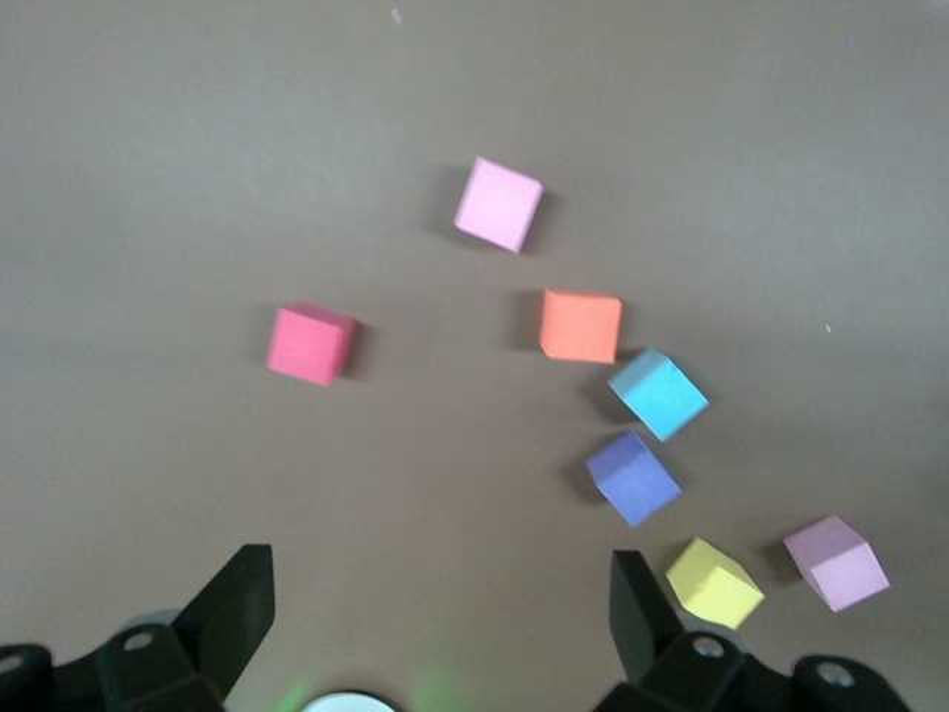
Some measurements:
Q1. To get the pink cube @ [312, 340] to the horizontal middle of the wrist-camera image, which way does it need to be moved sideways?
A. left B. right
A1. B. right

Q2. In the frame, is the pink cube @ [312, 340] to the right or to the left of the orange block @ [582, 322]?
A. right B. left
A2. B. left

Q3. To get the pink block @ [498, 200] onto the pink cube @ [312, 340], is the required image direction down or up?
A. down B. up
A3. A. down

